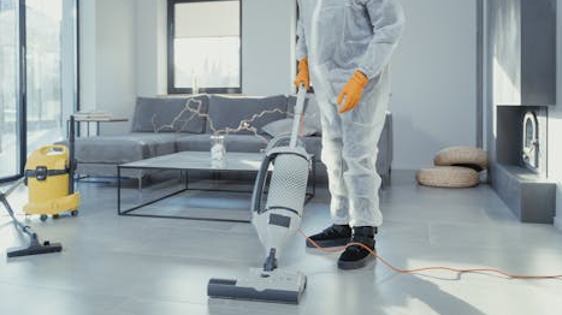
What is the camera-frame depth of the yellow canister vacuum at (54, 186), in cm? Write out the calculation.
Edges: (44, 145), (44, 220)
Actual size across the view ≈ 39.2 cm
Apparent size = 220 - 145 = 75 px
Focal length ≈ 540 px
Distance from the camera = focal length × actual size / apparent size = 540 × 39.2 / 75 = 282.2 cm
